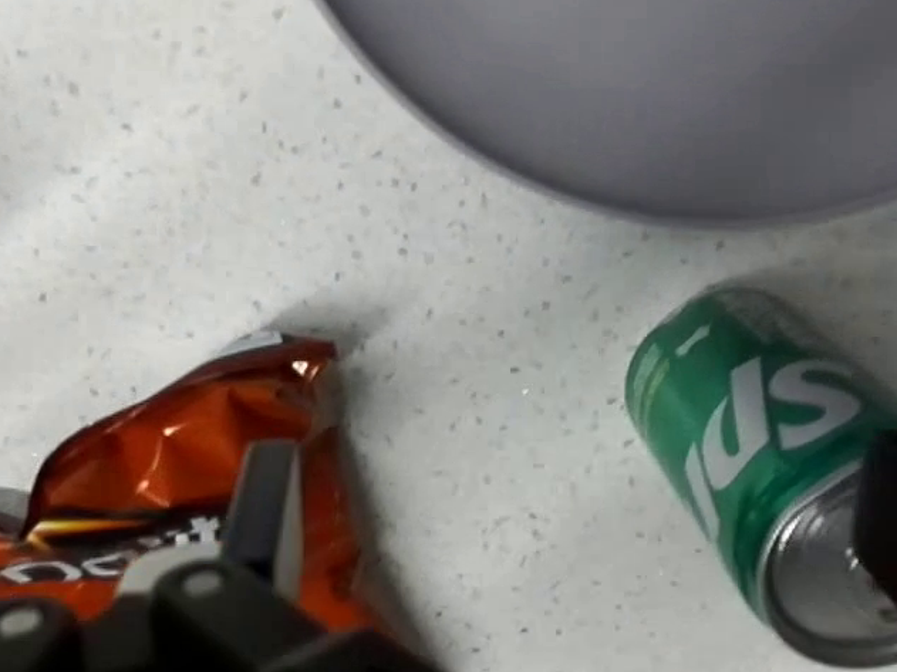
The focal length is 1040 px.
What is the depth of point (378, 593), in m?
0.341
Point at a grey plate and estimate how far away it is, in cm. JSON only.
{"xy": [693, 31], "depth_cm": 27.5}
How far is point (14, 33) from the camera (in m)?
0.272
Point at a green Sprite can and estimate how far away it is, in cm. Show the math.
Position in the image: (755, 408)
Edge pixels: (724, 563), (876, 380)
Size in pixels = √((876 − 724)² + (563 − 380)²) = 238 px
Actual size ≈ 5.5 cm
Depth = focal length × actual size ÷ size in pixels = 1040 × 5.5 ÷ 238 = 24.0 cm
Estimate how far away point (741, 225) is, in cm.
28.2
